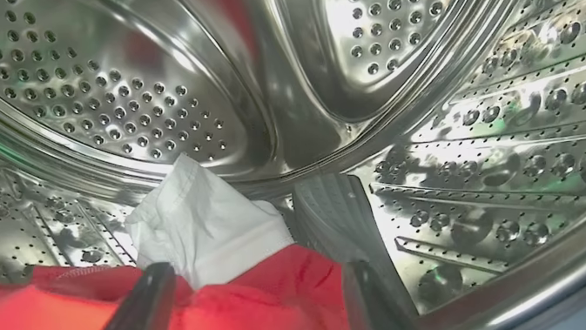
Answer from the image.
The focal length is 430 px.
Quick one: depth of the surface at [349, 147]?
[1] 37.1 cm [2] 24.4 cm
1

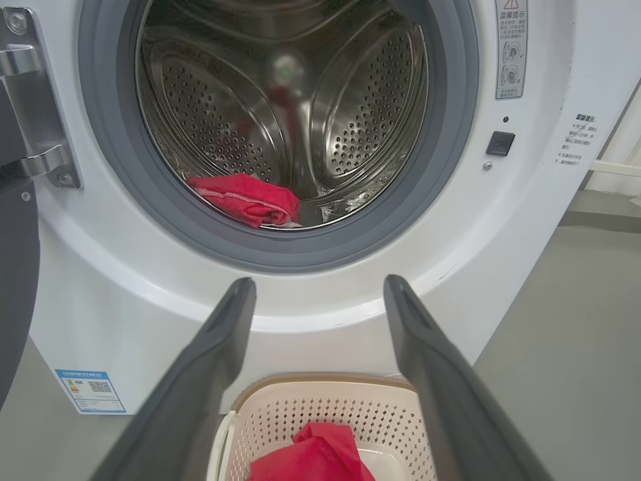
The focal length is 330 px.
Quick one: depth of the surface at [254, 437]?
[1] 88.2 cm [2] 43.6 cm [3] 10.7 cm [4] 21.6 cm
2

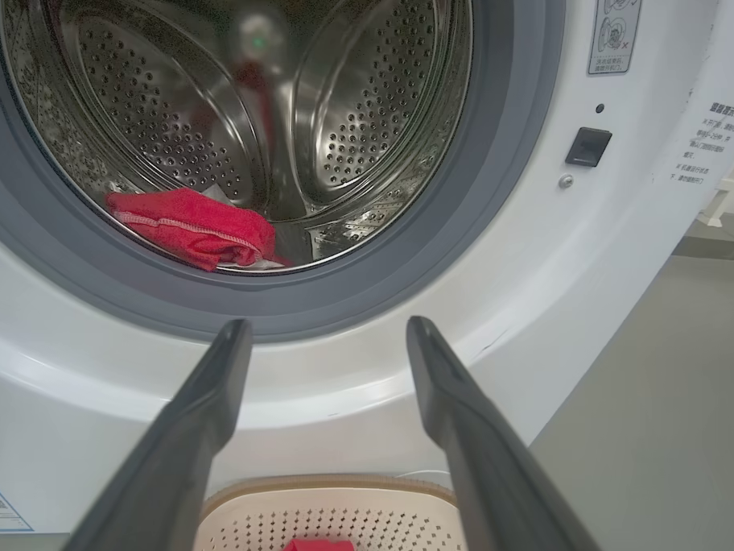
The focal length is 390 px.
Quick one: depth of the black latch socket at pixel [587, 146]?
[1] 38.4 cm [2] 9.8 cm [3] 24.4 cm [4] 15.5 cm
3

